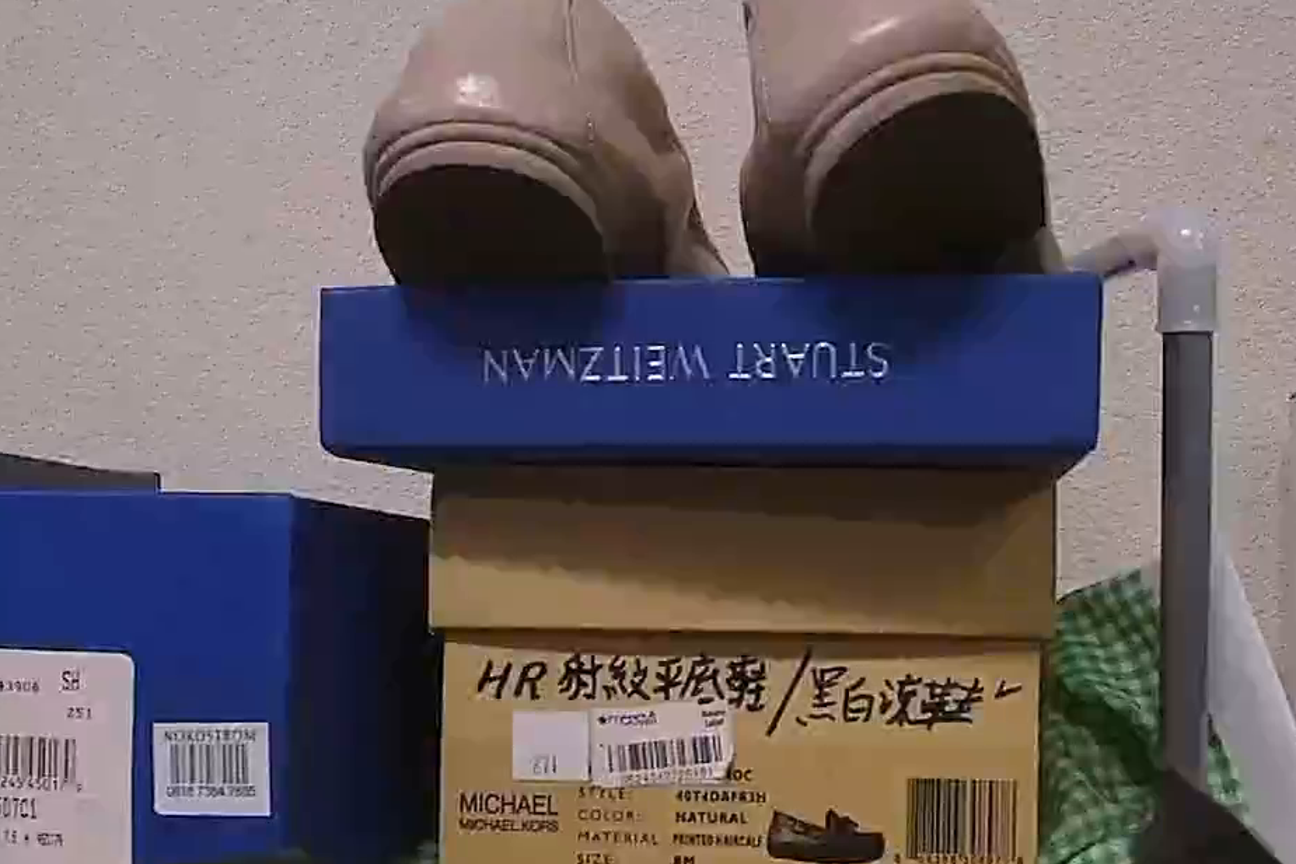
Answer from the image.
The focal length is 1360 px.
<question>Determine the length of the blue shoe box at (929,364).</question>
<answer>I'd say 165 mm.</answer>
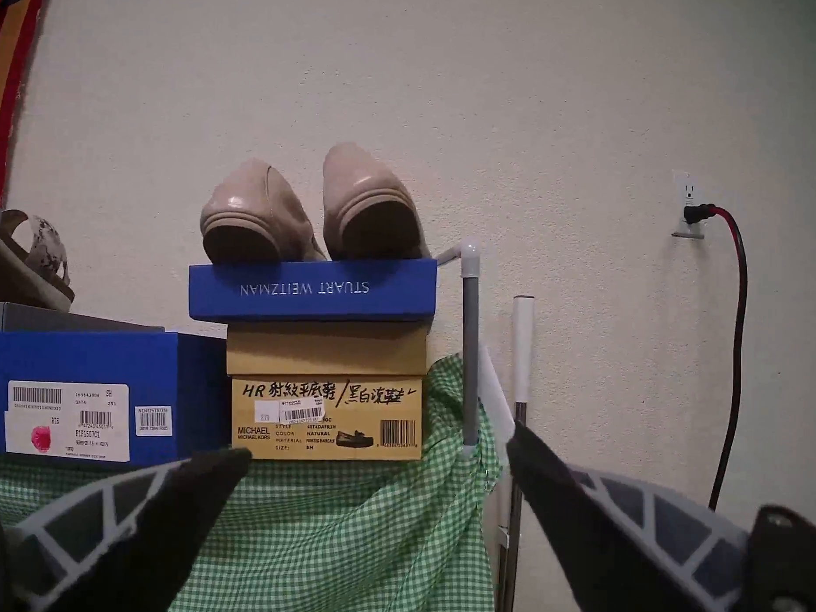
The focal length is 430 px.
<question>Determine the length of the blue box at (290,289).</question>
<answer>I'd say 165 mm.</answer>
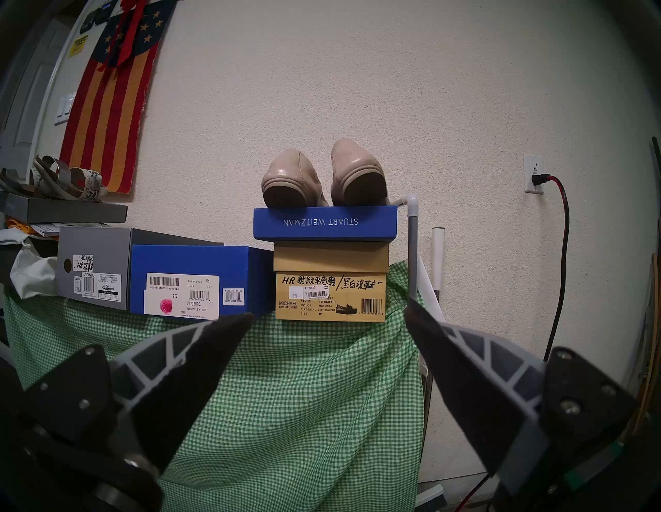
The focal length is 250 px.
<question>Determine the length of the tan box at (349,297).</question>
<answer>I'd say 139 mm.</answer>
